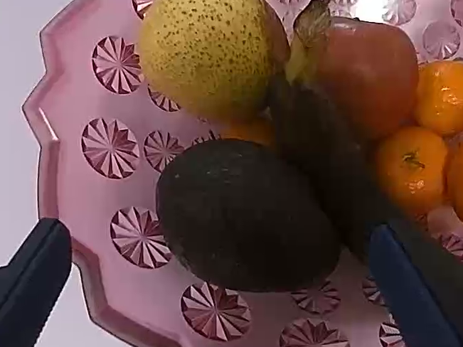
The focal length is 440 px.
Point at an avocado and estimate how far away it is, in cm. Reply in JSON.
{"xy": [244, 215], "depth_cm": 14.4}
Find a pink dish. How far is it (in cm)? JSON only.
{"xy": [105, 26], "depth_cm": 20.9}
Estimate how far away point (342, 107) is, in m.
0.19
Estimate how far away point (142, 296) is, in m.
0.15
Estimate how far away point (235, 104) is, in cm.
17.7
